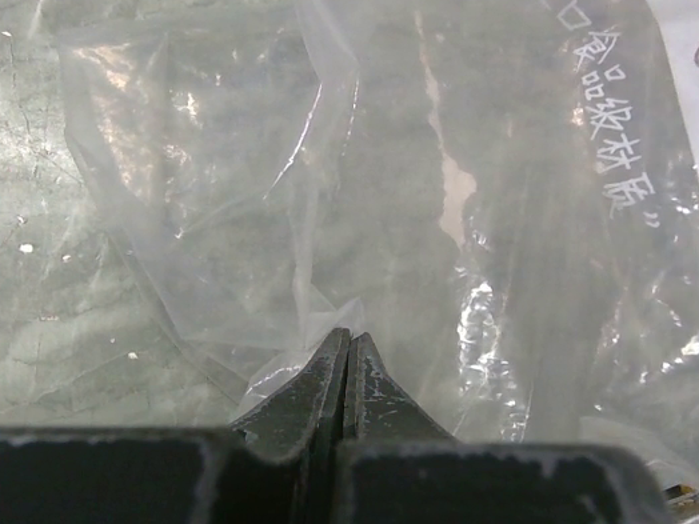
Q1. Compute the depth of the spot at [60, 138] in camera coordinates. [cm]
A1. 16.9

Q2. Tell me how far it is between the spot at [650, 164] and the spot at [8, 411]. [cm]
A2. 27.3

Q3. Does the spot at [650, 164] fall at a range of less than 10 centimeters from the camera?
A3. No

